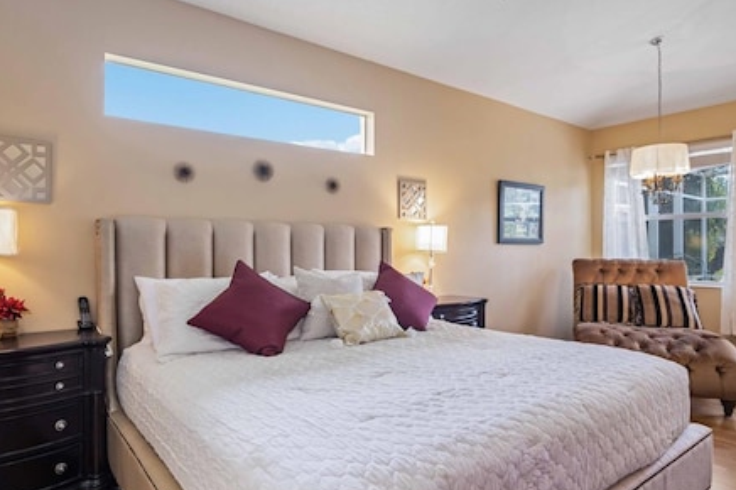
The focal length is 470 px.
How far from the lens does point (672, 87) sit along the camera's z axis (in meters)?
4.93

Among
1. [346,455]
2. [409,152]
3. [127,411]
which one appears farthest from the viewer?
[409,152]

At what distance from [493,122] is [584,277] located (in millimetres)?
1942

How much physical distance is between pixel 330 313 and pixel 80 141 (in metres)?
1.75

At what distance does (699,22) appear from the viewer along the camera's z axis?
378cm

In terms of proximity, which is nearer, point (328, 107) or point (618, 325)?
point (328, 107)

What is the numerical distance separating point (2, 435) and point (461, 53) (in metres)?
4.01

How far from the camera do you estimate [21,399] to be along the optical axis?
80.0 inches

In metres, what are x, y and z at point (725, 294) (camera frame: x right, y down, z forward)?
(3.72, 0.52, 5.05)

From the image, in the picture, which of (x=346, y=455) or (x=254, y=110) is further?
(x=254, y=110)

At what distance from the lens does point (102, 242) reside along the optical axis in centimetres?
254

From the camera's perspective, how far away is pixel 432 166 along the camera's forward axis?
445 centimetres

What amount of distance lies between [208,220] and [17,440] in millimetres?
1526

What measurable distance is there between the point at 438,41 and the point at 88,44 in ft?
8.26

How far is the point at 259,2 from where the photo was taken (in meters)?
3.07

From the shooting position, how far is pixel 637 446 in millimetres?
1772

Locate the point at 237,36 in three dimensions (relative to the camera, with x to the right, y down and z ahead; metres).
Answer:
(-0.92, -1.45, 3.23)

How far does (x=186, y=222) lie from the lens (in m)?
2.86

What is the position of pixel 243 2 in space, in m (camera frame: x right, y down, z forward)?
(-0.82, -1.60, 3.05)

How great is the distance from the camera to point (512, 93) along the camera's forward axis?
4.93 metres

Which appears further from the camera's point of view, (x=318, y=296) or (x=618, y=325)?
(x=618, y=325)

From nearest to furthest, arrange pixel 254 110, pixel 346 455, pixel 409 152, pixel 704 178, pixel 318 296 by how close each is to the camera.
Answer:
pixel 346 455
pixel 318 296
pixel 254 110
pixel 409 152
pixel 704 178

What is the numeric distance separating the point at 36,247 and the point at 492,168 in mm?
4098
